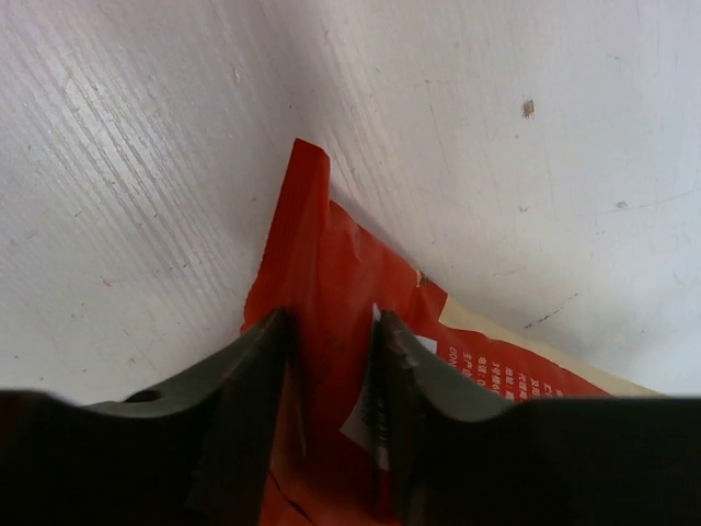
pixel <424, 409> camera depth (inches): 2.6
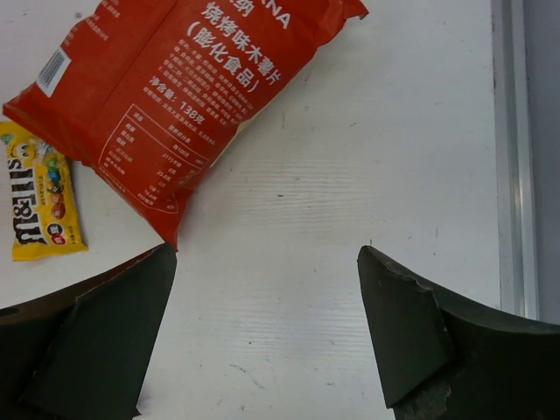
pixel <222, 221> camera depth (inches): 12.4
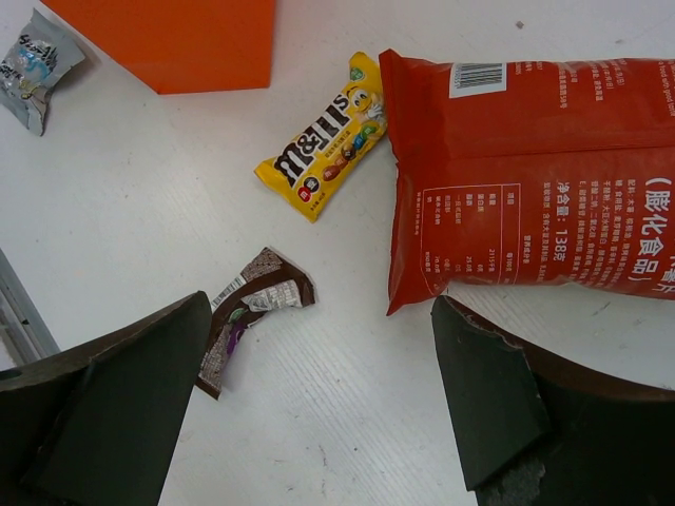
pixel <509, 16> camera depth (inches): 13.0
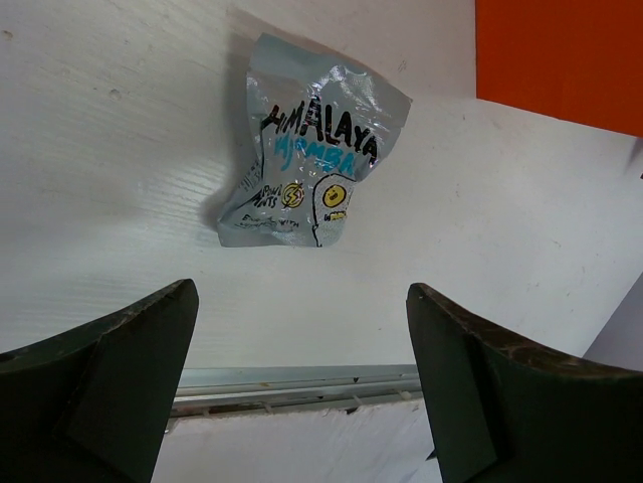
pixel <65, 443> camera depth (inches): 2.9
